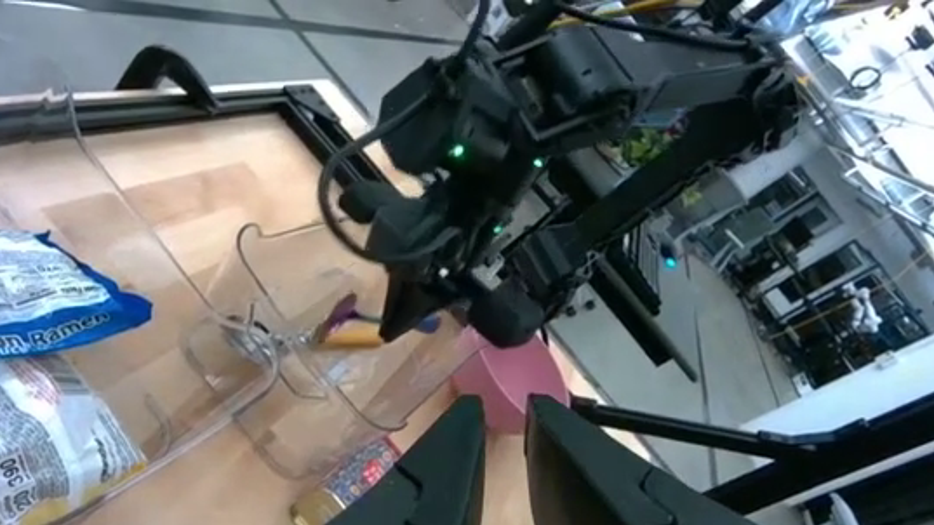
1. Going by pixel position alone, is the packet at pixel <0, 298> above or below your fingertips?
above
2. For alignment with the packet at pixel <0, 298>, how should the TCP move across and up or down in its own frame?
left by 23.5 centimeters; down by 2.9 centimeters
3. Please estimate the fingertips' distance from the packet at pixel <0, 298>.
28.8 centimeters
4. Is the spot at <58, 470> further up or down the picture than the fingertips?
down
